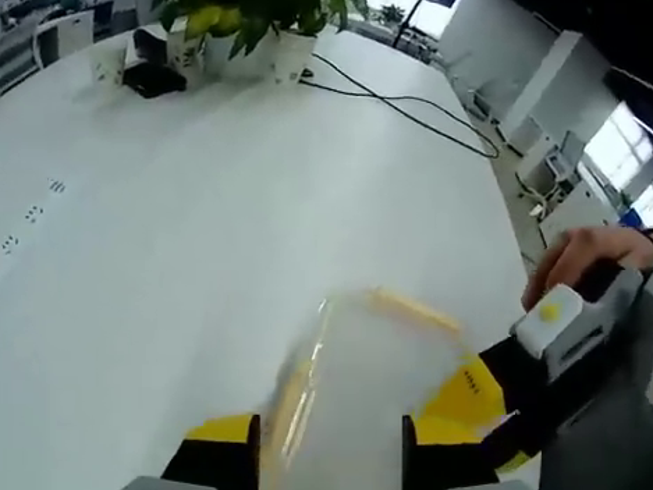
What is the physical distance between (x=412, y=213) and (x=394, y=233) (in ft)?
0.179

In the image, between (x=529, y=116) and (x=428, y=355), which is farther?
(x=529, y=116)

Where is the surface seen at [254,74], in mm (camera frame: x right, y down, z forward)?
(-127, -306, 449)

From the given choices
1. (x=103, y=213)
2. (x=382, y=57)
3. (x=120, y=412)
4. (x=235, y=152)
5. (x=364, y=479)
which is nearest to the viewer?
(x=120, y=412)

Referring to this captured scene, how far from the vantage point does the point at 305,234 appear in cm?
27.4

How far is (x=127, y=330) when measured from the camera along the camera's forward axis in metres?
0.168

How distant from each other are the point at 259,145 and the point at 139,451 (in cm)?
33.4

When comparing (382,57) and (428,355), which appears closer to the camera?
(428,355)

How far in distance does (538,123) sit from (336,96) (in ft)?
14.012

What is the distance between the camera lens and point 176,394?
15.5cm

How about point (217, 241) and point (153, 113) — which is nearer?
point (217, 241)

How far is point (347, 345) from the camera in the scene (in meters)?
0.216

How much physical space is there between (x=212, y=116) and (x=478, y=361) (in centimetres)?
40.7

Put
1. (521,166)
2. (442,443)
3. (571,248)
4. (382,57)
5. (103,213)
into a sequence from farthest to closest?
(521,166) > (382,57) > (103,213) > (571,248) > (442,443)

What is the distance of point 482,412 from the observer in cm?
9.1

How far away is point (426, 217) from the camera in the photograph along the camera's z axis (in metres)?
0.357

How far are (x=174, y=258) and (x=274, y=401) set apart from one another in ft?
0.446

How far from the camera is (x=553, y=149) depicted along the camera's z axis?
230.9 cm

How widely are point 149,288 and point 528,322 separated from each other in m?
0.238

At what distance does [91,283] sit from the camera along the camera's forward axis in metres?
0.176

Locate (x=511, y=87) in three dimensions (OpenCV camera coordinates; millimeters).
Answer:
(2581, -2359, 3145)

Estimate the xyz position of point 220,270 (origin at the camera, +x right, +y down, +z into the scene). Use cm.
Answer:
(-8.4, 1.9, 22.3)

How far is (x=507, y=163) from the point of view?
3.237m
